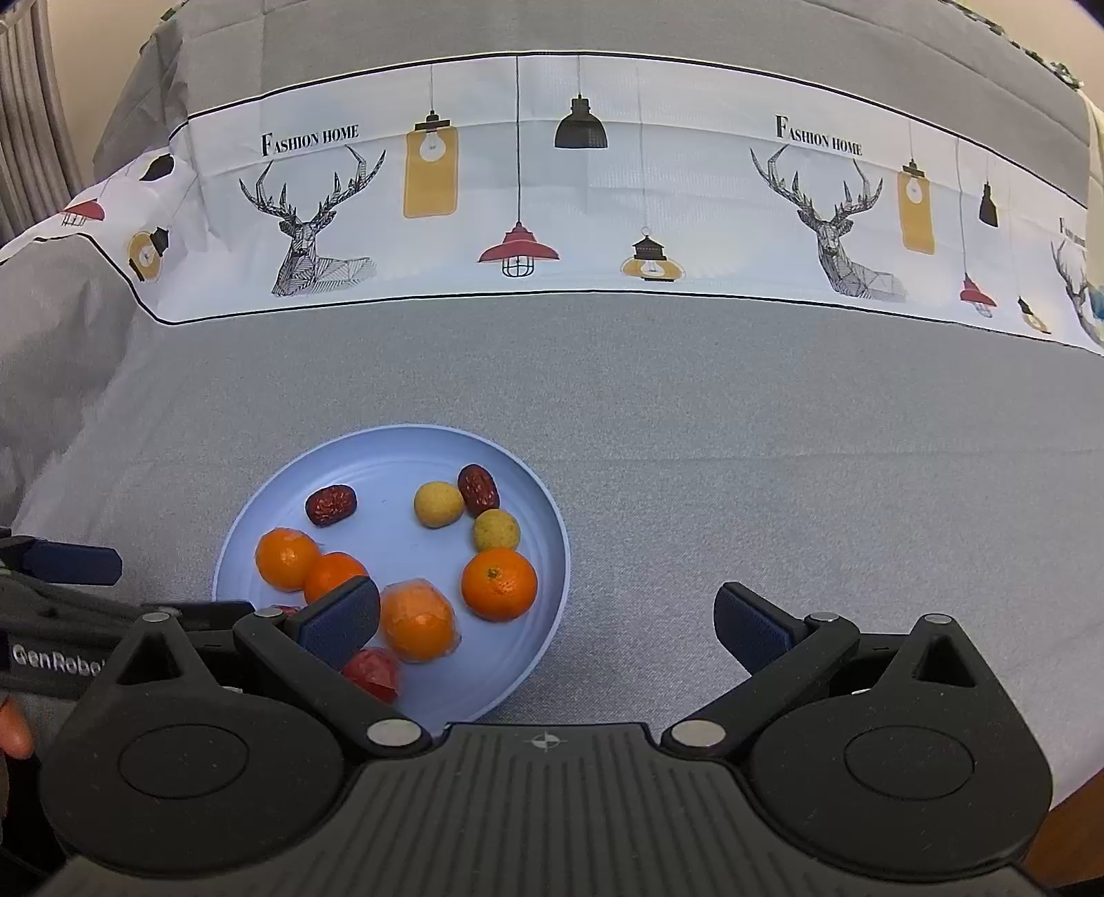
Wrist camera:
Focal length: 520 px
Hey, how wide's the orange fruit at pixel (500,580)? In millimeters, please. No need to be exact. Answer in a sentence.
The width of the orange fruit at pixel (500,580) is 36 millimetres.

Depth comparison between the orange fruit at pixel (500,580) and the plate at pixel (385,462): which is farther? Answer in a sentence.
Comparing how far the orange fruit at pixel (500,580) and the plate at pixel (385,462) are from the camera, the farther is the plate.

